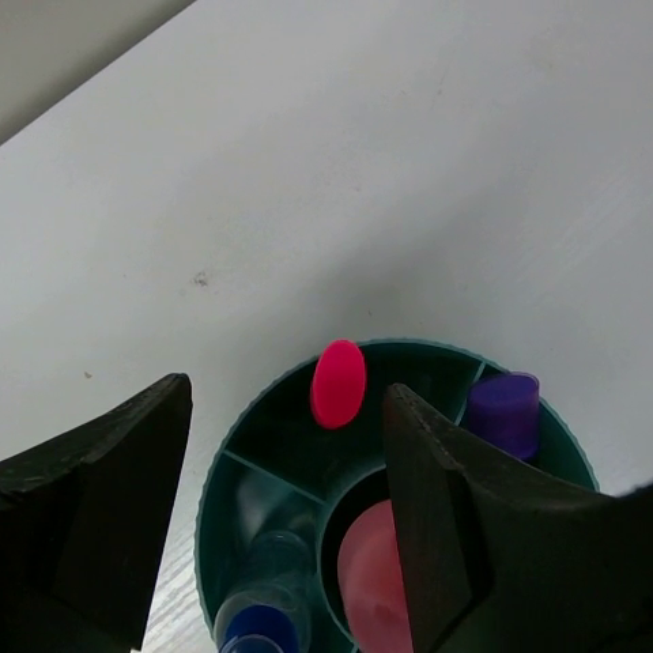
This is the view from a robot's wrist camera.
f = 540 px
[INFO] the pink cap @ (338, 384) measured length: 1 inch
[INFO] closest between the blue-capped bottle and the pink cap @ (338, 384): the blue-capped bottle
